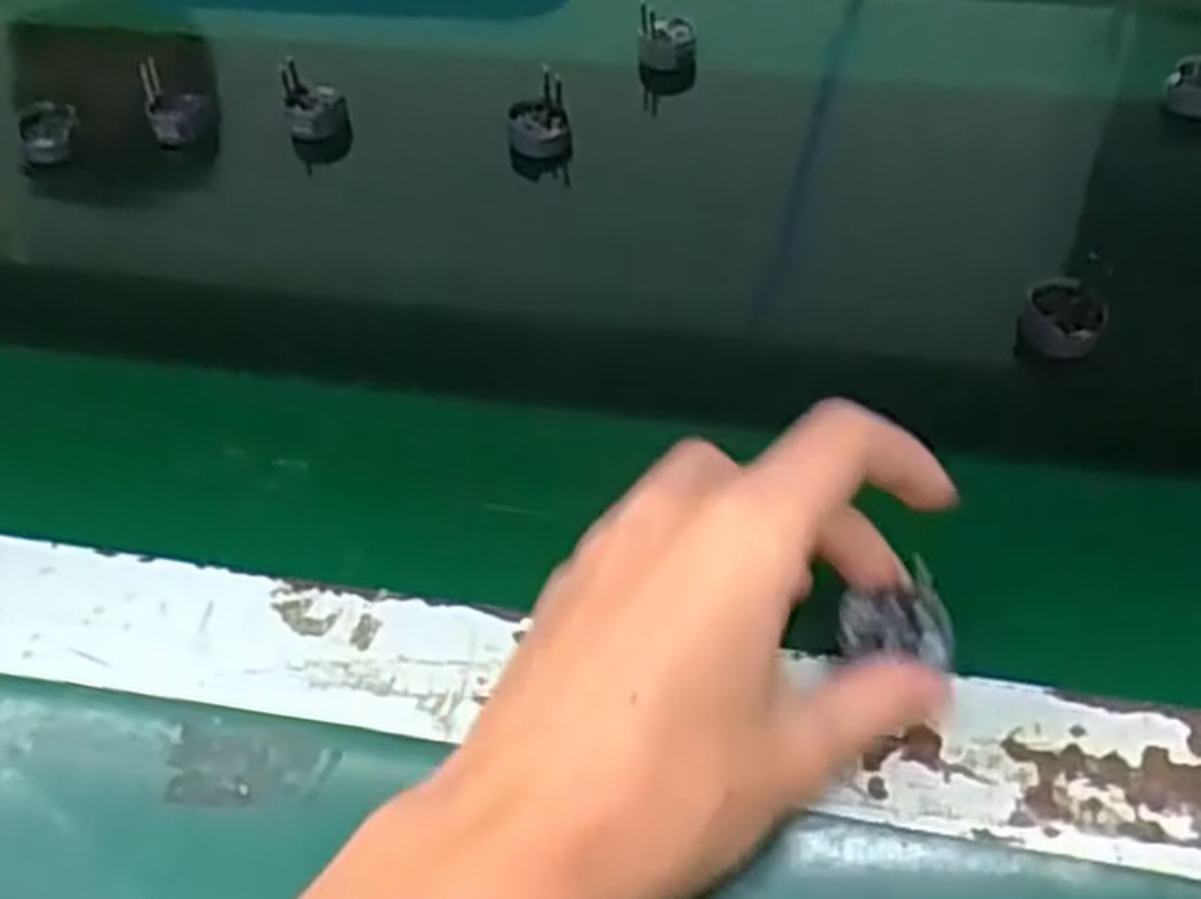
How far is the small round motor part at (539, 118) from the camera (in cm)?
53.8
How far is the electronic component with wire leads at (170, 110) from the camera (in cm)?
55.0
